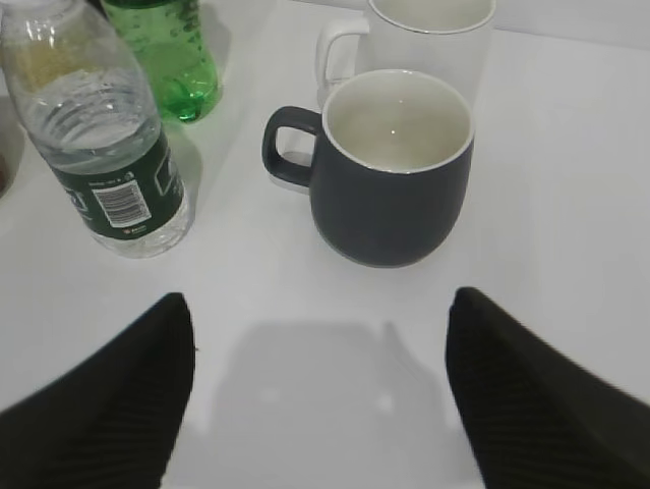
Tell me: the spot at pixel [210, 262] or the spot at pixel [505, 395], which is nearer the camera?
the spot at pixel [505, 395]
please estimate depth for the spot at pixel [388, 434]
238 millimetres
Please report the distance between the lens and the spot at pixel [79, 25].
195 millimetres
What depth would a depth sensor at the camera report for the spot at pixel [378, 36]?
293 millimetres
Which of the spot at pixel [509, 441] or the spot at pixel [236, 246] is the shorter distance from the camera?
the spot at pixel [509, 441]
Kindly provide the distance between the spot at pixel [236, 246] and the spot at pixel [388, 434].
131 millimetres
